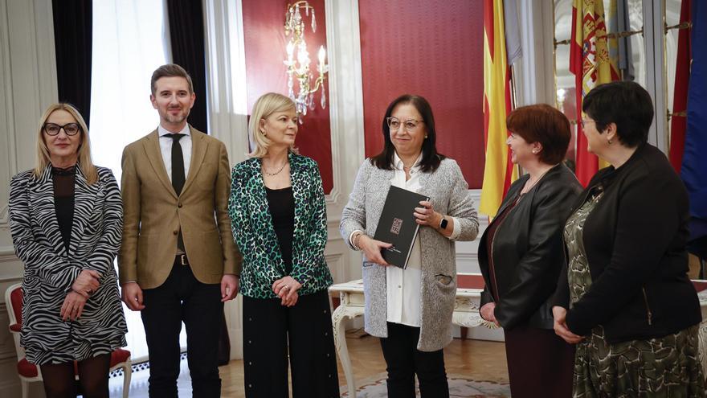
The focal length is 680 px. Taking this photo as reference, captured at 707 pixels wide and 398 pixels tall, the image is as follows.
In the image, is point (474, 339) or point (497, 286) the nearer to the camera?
point (497, 286)

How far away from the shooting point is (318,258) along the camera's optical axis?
2645mm

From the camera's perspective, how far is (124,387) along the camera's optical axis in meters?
3.78

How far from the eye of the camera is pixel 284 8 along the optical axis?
5.68 metres

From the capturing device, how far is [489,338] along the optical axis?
17.5 ft

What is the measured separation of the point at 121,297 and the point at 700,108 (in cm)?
348

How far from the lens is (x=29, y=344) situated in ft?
8.79

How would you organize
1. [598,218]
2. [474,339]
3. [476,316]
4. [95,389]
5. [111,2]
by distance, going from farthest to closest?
[474,339] > [111,2] > [476,316] > [95,389] > [598,218]

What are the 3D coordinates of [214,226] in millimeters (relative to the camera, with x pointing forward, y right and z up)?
(2836, -578, -114)

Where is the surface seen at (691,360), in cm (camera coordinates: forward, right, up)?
(185, 92, -44)

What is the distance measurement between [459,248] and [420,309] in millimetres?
2889

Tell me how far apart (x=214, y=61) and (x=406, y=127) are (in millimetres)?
2852

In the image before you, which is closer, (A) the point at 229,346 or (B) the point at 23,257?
(B) the point at 23,257

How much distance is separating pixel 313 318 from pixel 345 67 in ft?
12.2

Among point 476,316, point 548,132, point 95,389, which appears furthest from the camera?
point 476,316

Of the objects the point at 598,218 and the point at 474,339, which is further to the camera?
the point at 474,339

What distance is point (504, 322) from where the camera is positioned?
7.45ft

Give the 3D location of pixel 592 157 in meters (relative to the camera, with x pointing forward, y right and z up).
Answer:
(4.51, 1.59, 0.27)

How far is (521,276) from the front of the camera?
88.4 inches

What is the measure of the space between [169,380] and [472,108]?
3458 millimetres

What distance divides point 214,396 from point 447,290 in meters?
1.03

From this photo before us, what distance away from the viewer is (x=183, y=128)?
113 inches

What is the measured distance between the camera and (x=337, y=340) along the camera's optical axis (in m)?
3.74
